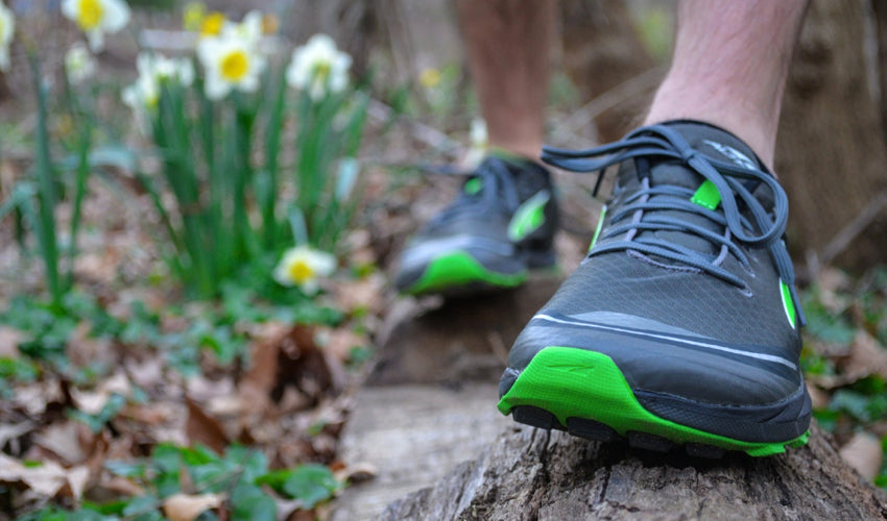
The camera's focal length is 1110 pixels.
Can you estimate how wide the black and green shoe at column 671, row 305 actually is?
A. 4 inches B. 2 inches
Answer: A
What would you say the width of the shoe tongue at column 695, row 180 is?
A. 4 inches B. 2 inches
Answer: B
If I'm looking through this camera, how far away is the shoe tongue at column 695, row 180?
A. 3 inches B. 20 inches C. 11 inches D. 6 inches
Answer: B
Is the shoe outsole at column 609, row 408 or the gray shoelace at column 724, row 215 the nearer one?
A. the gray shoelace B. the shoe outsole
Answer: B
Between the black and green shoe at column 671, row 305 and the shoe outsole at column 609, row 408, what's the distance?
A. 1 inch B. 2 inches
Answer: B
